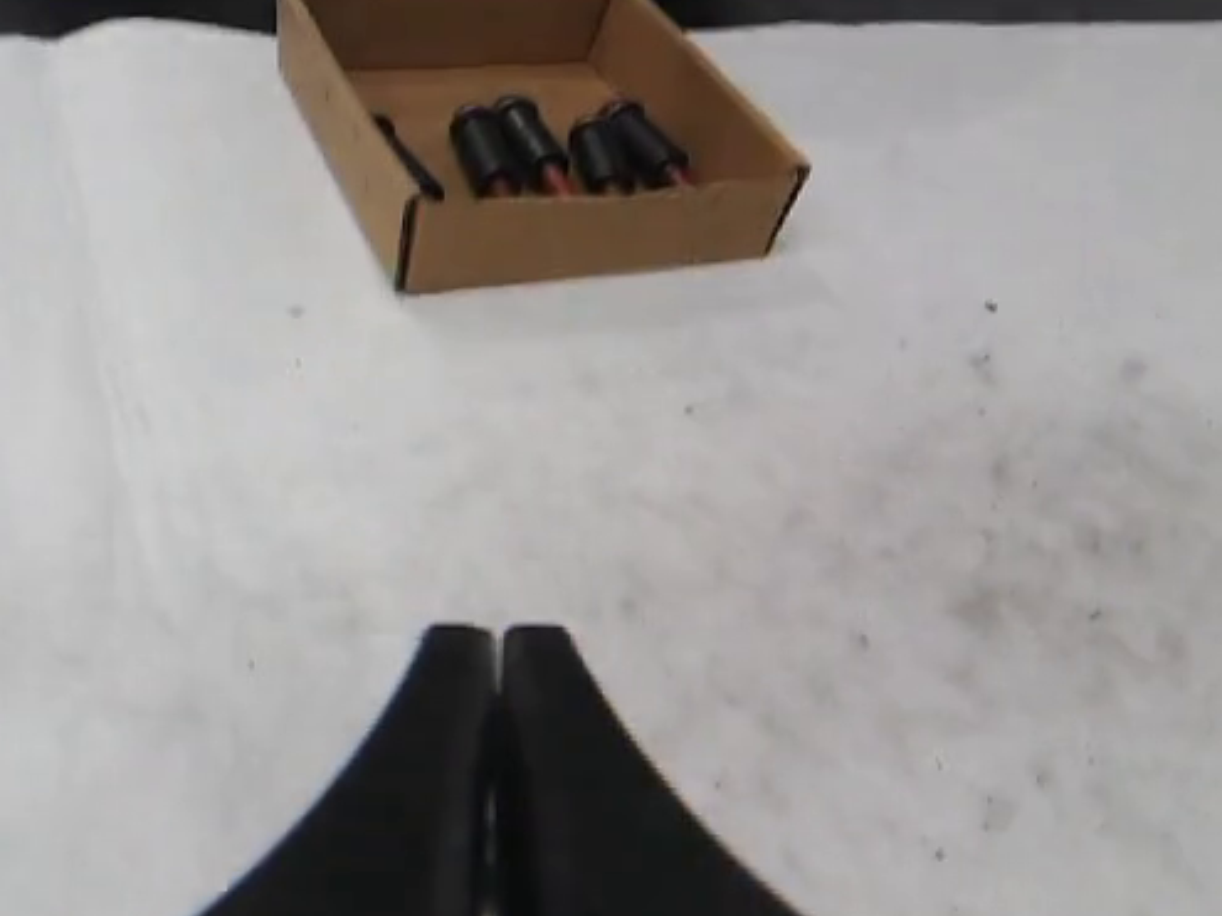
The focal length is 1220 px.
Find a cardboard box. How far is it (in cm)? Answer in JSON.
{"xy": [583, 253], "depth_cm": 41.8}
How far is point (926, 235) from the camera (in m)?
0.490
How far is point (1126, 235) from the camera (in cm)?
51.9
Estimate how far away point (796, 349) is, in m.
0.417
